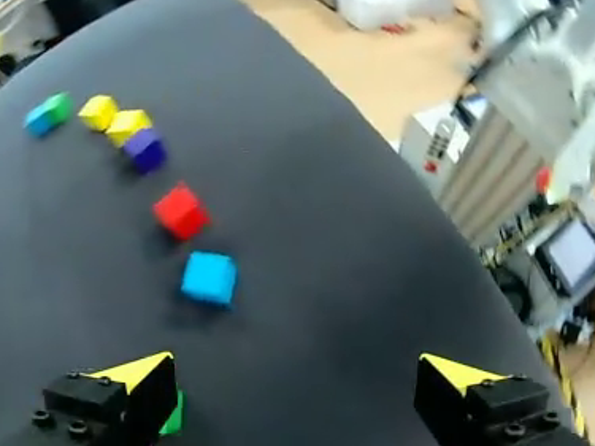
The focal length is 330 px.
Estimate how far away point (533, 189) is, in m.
0.449
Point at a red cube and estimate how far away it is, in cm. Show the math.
Pixel: (178, 210)
Opposite edges: (165, 196), (199, 230)
Apparent span = sqrt((199 - 165)**2 + (230 - 196)**2) = 48 px
True span ~ 4.1 cm
Distance from the camera = focal length * true span / apparent span = 330 * 4.1 / 48 = 28.2 cm
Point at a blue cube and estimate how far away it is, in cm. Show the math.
Pixel: (210, 273)
Opposite edges: (204, 302), (214, 253)
Apparent span = sqrt((214 - 204)**2 + (302 - 253)**2) = 50 px
True span ~ 3.8 cm
Distance from the camera = focal length * true span / apparent span = 330 * 3.8 / 50 = 25.1 cm
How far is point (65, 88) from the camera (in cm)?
41.2
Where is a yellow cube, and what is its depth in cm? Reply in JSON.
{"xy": [137, 119], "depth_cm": 31.4}
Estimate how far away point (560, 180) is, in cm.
30.0
